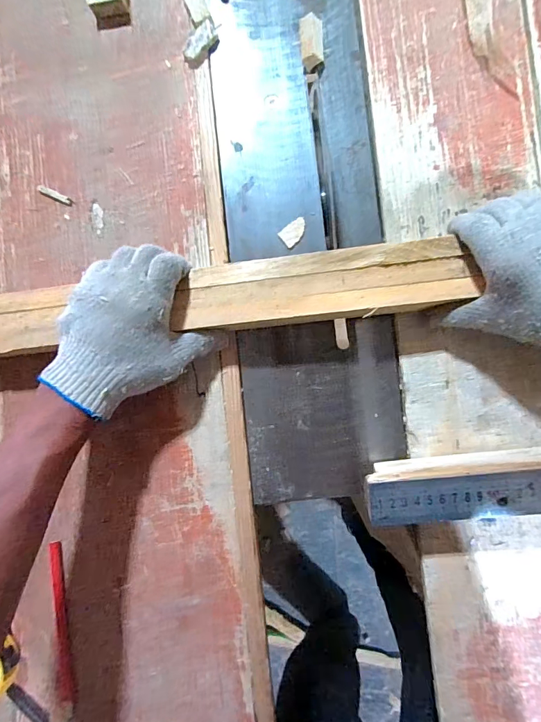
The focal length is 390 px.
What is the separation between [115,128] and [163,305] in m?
0.226

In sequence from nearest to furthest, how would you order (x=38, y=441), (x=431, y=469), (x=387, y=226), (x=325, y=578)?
(x=38, y=441) < (x=431, y=469) < (x=387, y=226) < (x=325, y=578)

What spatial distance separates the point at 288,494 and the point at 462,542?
0.541 feet

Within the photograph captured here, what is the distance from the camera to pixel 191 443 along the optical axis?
383 millimetres

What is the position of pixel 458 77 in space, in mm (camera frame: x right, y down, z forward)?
(180, -273, 376)

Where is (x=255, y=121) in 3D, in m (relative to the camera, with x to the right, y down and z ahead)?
(-0.015, -0.243, 0.397)

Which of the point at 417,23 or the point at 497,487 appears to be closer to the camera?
the point at 497,487

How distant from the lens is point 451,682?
1.161 feet

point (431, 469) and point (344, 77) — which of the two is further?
point (344, 77)

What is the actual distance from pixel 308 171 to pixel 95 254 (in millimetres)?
232

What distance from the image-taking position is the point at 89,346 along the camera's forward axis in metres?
0.320

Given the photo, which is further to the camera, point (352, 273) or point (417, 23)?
point (417, 23)

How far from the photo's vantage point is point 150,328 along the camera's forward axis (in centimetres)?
32.0

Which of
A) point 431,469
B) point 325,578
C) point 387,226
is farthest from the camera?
point 325,578

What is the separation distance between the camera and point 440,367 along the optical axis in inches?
14.44

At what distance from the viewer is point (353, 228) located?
384mm

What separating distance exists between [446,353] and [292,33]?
358mm

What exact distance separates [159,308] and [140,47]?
1.003 ft

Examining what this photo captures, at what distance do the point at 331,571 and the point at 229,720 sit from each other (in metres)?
0.840

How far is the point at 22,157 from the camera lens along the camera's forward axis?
0.420 metres

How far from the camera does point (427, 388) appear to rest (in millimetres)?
368

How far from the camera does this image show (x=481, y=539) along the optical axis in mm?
357

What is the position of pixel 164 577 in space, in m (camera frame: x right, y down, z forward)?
(-0.102, 0.209, 0.378)
